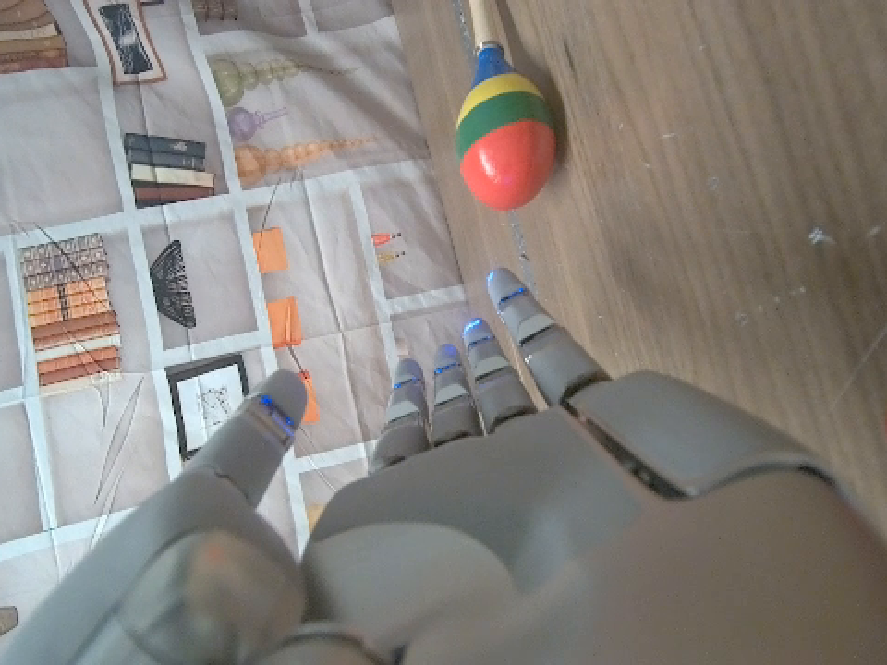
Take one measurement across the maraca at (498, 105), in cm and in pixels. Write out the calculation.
Actual span ≈ 4.4 cm
Endpoints: (462, 105), (546, 105)
Apparent span = 546 - 462 = 84 px
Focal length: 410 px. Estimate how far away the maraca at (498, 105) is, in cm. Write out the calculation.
Depth = focal length · actual span / apparent span = 410 · 4.4 / 84 = 21.5 cm
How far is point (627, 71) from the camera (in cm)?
17.1
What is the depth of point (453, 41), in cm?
38.1
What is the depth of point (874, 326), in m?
0.107
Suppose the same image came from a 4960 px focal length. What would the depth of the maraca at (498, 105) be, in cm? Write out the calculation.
Depth = focal length · actual span / apparent span = 4960 · 4.4 / 84 = 259.8 cm
